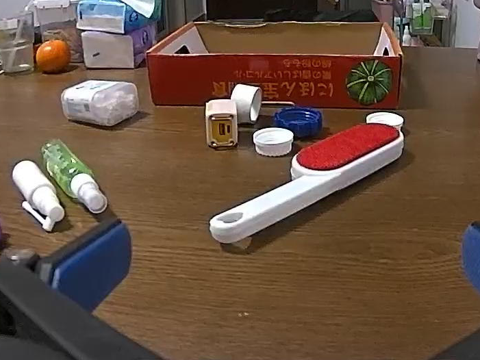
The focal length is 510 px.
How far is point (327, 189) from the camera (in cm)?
42.6
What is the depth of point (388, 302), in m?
0.310
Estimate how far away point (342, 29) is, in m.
0.841
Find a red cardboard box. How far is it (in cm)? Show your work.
Pixel: (302, 63)
Endpoints: (146, 63), (400, 65)
Size in the image = √((400 − 146)² + (65 − 63)²) = 254 px
Physical size ≈ 32.5 cm
Distance = focal length × physical size ÷ size in the image = 510 × 32.5 ÷ 254 = 65.3 cm
